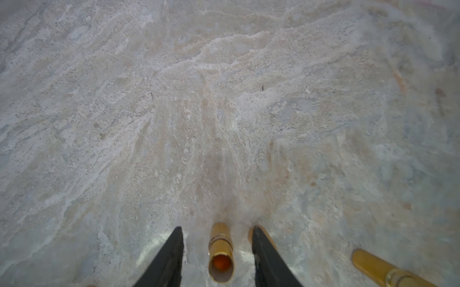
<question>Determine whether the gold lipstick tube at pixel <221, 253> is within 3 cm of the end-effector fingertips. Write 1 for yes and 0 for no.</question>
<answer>1</answer>
